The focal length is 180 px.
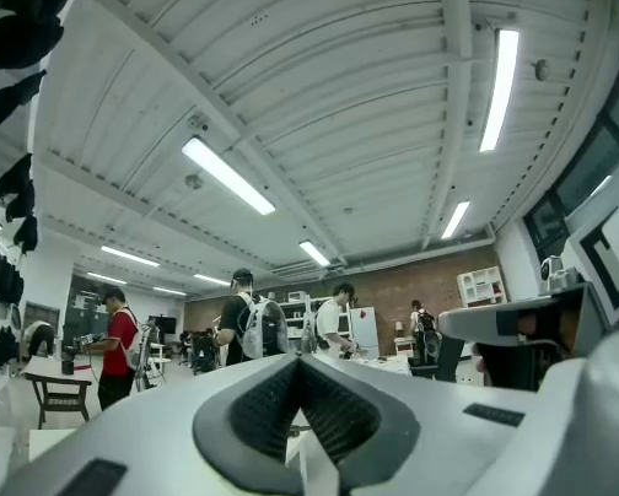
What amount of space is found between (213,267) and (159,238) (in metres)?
1.80

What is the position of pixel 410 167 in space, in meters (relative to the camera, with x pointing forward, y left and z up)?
(2.219, -1.327, 1.068)

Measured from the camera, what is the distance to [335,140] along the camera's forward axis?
1.83 meters

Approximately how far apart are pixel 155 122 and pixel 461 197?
4386 mm

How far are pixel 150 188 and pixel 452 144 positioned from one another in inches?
145.49

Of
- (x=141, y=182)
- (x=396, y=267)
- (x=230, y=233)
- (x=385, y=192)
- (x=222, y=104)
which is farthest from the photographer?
(x=396, y=267)

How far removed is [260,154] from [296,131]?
41.4 cm

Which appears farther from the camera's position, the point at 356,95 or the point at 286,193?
the point at 286,193

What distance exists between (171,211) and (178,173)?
872mm

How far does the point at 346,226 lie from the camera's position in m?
3.48

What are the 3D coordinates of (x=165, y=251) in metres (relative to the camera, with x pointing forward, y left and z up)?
(3.555, 3.269, -0.017)

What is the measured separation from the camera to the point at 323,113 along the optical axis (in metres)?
1.54

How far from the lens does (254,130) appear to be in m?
1.43

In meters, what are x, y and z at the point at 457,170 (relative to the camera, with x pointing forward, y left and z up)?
(2.210, -2.108, 1.143)

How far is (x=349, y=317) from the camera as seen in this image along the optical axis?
3.89 m

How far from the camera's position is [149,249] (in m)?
3.38

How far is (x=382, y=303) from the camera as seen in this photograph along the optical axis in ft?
14.10

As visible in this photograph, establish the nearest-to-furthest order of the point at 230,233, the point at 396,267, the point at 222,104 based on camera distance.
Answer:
1. the point at 222,104
2. the point at 230,233
3. the point at 396,267

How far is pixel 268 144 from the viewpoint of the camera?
5.851 ft

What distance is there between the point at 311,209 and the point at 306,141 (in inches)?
44.61

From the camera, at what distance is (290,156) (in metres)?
1.97

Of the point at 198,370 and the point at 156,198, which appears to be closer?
the point at 156,198
